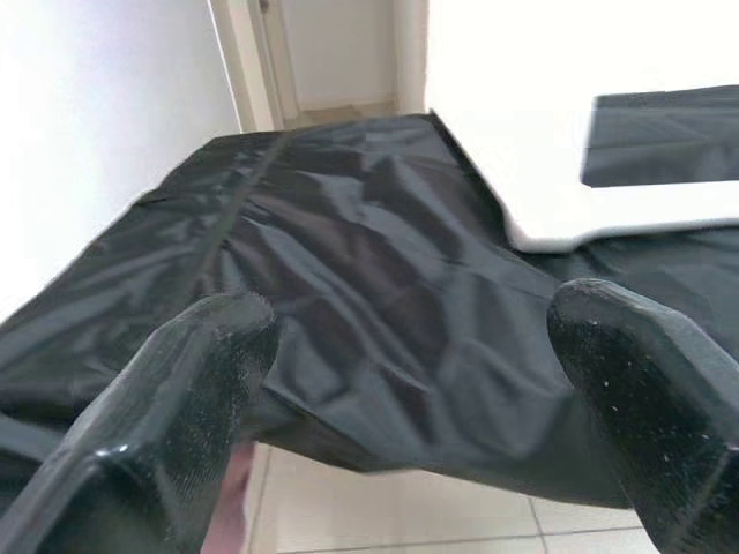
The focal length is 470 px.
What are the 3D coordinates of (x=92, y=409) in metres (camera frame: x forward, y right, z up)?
(0.063, -0.037, -0.018)

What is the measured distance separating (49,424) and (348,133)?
50.9cm

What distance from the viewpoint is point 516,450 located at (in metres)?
0.25

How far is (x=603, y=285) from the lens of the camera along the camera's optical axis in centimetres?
9.1

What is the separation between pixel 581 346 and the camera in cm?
9.0

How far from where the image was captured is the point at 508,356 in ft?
0.85

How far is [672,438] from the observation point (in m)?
0.07

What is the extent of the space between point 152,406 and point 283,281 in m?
0.27

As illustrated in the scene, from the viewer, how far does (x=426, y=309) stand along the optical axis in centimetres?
28.8

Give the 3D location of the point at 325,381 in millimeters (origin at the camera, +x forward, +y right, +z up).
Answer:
(262, -25, -58)

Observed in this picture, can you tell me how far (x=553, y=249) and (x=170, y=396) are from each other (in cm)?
30.0

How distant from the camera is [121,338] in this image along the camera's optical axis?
301mm

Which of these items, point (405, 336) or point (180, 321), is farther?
point (405, 336)

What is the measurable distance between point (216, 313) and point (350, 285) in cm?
23.5

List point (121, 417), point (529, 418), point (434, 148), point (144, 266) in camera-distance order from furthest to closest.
point (434, 148), point (144, 266), point (529, 418), point (121, 417)

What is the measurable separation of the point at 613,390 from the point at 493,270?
231 mm

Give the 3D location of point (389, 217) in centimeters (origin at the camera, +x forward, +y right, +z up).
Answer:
(38.7, 1.6, 4.8)

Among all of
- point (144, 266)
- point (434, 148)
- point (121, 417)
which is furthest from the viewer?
point (434, 148)

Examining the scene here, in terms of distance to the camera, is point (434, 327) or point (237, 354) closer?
point (237, 354)

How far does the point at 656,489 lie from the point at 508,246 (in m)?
0.27

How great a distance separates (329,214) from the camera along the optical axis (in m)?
0.41

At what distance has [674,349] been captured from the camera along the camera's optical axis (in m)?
0.07

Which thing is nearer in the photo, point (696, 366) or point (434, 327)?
point (696, 366)
